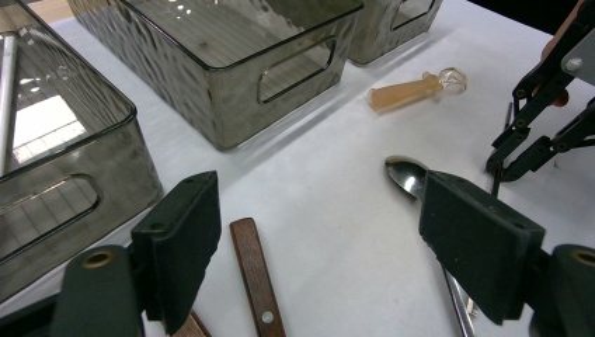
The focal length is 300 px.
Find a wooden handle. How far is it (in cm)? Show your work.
Location: (256, 277)
Endpoints: (244, 282), (269, 276)
Apparent size = √((269 - 244)² + (282 - 276)²) = 26 px
Real size ≈ 1.4 cm
Distance = focal length · real size / apparent size = 300 · 1.4 / 26 = 16.2 cm
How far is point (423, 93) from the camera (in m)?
0.300
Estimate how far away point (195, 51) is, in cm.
30.6
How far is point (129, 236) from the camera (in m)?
0.185
